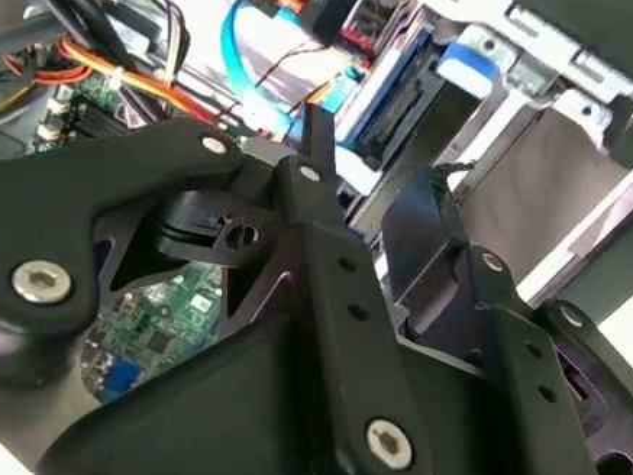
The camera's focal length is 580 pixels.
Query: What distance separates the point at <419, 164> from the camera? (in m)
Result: ~0.189 meters
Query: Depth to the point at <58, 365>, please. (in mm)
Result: ~69 millimeters
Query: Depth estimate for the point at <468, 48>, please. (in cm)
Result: ~16.2 centimeters
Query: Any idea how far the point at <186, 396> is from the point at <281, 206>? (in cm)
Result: ~4.7 centimeters
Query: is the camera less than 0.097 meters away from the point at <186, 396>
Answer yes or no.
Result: yes
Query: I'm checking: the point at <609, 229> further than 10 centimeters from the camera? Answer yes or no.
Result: yes
